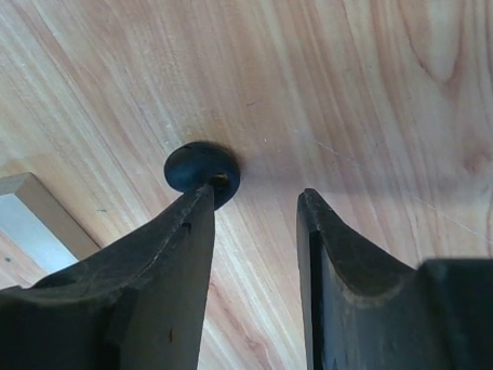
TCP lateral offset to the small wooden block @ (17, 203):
Left 0.091 meters.
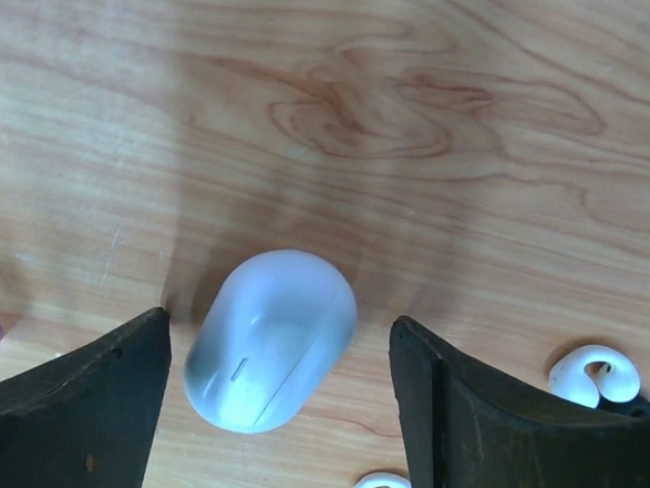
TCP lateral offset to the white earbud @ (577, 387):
Right 0.098 meters.
